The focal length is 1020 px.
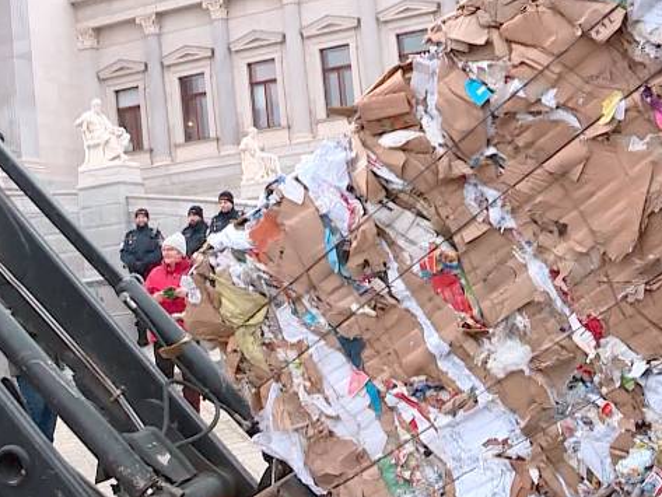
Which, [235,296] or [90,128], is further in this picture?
[90,128]

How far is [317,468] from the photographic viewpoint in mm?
2726

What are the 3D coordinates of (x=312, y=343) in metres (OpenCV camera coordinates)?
(-0.05, 0.25, 2.71)

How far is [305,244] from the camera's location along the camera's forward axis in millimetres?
2663

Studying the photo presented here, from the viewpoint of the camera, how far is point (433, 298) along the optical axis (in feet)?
8.57

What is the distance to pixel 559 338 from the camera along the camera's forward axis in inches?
98.9

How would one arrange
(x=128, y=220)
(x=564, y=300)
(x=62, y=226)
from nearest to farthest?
1. (x=564, y=300)
2. (x=62, y=226)
3. (x=128, y=220)

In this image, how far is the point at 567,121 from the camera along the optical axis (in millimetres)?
2459

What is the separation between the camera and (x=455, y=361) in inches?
102

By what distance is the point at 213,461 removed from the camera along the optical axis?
3.49 meters

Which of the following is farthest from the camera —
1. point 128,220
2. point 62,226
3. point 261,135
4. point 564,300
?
point 261,135

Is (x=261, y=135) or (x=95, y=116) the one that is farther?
(x=261, y=135)

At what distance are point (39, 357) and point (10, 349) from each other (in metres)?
0.09

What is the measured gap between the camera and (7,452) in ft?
9.50

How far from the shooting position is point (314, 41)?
128 ft

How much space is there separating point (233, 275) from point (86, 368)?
113cm

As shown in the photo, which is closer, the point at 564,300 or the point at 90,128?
the point at 564,300

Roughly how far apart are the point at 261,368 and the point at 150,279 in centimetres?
628

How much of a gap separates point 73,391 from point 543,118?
1.57 metres

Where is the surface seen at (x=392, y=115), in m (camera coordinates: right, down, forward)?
(0.16, -0.34, 2.60)

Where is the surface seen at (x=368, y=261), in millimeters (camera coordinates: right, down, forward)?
(97, 33, 2636)

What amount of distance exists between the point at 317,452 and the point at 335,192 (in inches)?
27.6

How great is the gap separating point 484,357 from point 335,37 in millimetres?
37268
